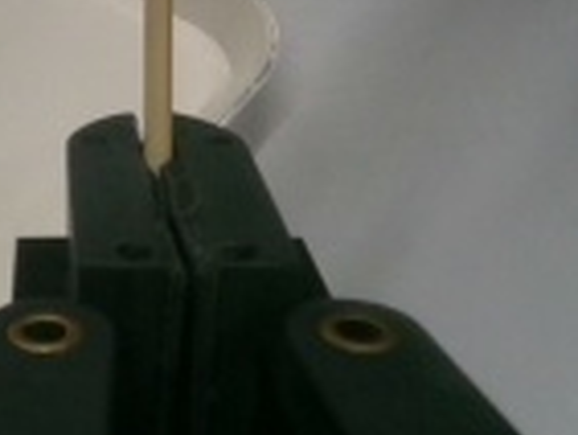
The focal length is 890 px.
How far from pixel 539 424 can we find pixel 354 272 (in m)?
0.045

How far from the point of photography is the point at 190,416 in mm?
82

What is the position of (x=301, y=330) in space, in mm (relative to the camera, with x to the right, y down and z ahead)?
(1, 9, 74)

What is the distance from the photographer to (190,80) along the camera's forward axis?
22.8 centimetres

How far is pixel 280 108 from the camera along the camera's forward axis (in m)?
0.231

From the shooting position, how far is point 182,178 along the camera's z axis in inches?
3.74

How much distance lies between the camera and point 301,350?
72 mm

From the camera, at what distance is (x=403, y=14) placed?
0.260 m

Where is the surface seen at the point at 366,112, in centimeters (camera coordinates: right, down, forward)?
(1.9, -2.7, 23.6)

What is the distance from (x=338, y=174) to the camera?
22.3cm

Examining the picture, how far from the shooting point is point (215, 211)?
88 millimetres

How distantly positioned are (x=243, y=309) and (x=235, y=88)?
15.1cm

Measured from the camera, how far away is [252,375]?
8.1cm

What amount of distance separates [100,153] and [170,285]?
0.081 ft

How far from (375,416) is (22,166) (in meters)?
0.154

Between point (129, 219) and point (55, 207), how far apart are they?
118 millimetres

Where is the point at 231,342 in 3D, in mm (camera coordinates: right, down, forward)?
(-5, 11, 80)
